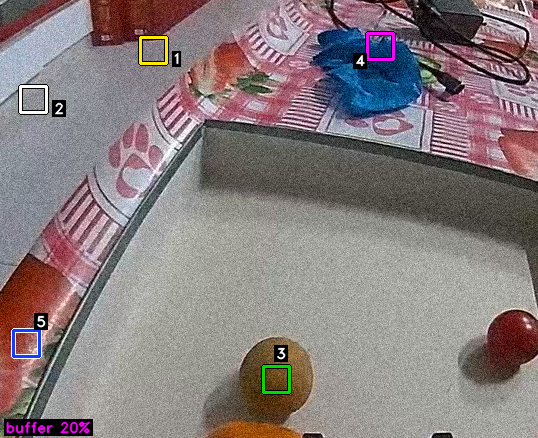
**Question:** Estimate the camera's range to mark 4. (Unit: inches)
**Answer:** 14.5 in

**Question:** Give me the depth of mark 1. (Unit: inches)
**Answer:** 75.4 in

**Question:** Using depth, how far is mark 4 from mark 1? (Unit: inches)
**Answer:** 69.0 in

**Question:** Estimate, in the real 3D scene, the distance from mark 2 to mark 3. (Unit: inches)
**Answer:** 71.0 in

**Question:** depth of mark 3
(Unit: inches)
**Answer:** 5.9 in

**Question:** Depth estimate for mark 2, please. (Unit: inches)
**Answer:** 63.7 in

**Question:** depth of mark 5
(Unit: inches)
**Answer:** 6.9 in

